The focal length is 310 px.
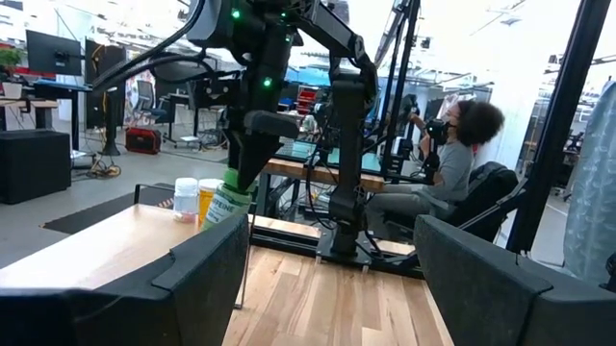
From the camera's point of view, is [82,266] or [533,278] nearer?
[533,278]

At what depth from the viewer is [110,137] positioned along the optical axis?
439.3 centimetres

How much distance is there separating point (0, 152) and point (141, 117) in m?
2.767

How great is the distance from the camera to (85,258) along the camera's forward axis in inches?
14.20

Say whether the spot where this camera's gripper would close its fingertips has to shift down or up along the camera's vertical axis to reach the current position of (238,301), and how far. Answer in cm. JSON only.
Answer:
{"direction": "down", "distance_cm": 20.5}

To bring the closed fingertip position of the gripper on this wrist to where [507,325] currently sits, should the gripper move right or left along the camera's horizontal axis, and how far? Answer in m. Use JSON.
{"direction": "right", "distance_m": 0.031}

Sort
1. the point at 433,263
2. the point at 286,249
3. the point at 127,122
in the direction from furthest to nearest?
1. the point at 127,122
2. the point at 286,249
3. the point at 433,263

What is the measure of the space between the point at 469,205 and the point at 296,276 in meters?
1.237

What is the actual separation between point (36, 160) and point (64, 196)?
1.356 feet

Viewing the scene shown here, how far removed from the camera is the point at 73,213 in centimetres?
274.9

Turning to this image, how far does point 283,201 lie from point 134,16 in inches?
168.74

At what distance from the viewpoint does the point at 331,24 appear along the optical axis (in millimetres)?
404

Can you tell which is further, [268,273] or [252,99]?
[268,273]

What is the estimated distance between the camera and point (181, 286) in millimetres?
60

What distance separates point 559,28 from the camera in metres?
3.520

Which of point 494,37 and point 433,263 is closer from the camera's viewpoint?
point 433,263

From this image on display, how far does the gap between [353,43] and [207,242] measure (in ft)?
1.407

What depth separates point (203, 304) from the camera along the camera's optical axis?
0.070m

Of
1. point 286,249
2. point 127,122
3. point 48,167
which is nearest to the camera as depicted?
point 286,249

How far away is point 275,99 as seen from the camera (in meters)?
0.376

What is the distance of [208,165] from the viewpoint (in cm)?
497.1

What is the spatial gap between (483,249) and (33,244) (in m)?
2.961

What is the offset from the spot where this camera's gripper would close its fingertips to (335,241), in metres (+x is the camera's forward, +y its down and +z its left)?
(0.641, 0.141, -0.051)

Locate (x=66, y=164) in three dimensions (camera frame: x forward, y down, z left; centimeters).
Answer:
(324.3, -11.0, 255.9)

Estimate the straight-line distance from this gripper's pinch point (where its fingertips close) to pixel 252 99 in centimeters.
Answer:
29.1

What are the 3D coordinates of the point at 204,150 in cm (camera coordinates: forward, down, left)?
(570.7, -45.6, 193.5)

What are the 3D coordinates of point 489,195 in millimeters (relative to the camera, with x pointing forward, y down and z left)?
(1524, 100, -883)
